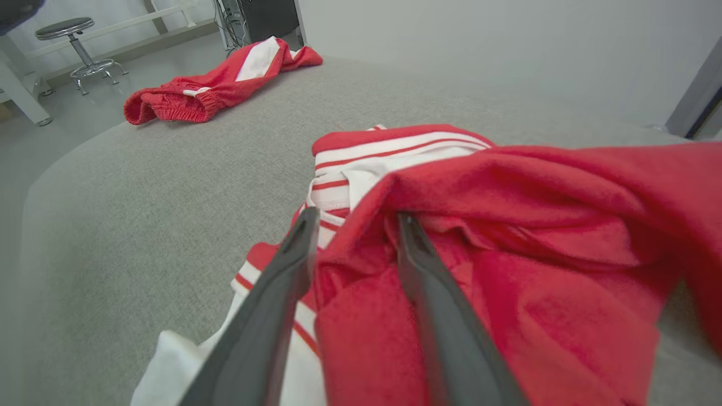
Input: Need the farther of point (57, 274) and point (56, 41) from the camera. Answer in a sentence.
Output: Checking point (57, 274) against point (56, 41), the farther from the camera turns out to be point (56, 41).
Input: Note to self: check how much farther point (142, 135) is from the camera than point (217, 141). Answer in a sentence.
Output: The distance from the camera to point (142, 135) minus the distance to point (217, 141) comes out to 5.0 centimetres.
Input: Tell me how far into the scene point (427, 111) sits, measured from the camera. Tell me briefly.
Output: The camera is separated from point (427, 111) by 27.0 centimetres.
Input: Who's closer to the camera, point (336, 215) or point (367, 43)? Answer in a sentence.
Output: Looking at point (336, 215) and point (367, 43), the camera sits closer to point (336, 215).
